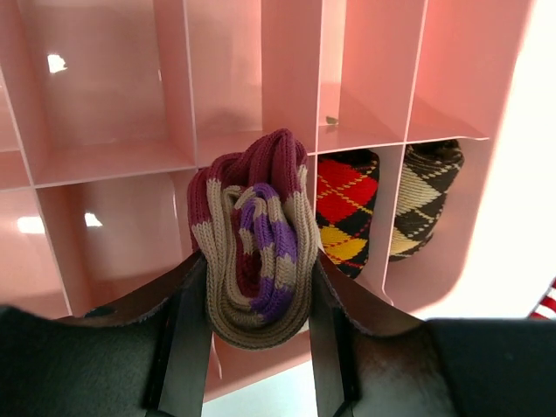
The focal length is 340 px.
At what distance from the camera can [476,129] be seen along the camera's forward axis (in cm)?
21.5

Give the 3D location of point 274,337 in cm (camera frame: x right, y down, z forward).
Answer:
(-0.1, 4.4, 11.7)

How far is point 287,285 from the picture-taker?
0.116 m

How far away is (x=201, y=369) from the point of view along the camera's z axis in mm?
102

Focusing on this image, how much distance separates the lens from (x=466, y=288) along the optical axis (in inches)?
16.56

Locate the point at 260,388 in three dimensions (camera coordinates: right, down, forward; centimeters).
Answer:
(-1.6, 16.9, 31.8)

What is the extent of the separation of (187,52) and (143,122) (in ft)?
0.237

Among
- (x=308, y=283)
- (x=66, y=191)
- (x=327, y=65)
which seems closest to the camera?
(x=308, y=283)

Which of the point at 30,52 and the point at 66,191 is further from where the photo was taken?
the point at 66,191

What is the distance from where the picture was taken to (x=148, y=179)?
0.666 feet

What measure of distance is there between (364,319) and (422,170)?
157 mm

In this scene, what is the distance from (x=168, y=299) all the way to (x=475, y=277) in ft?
1.439

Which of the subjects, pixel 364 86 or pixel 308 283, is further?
pixel 364 86

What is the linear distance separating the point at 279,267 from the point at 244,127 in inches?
5.05

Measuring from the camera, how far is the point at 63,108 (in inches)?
6.79

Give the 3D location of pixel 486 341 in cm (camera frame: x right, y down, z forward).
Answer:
(2.0, 1.3, 3.3)

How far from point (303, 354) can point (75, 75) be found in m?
0.192

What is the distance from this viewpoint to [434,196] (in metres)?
0.212

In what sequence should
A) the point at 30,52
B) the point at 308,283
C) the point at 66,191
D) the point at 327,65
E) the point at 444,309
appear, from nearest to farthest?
1. the point at 308,283
2. the point at 30,52
3. the point at 66,191
4. the point at 327,65
5. the point at 444,309

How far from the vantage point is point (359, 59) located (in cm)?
21.9

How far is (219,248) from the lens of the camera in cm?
12.3

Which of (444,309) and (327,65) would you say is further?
(444,309)

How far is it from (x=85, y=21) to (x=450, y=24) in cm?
21.1
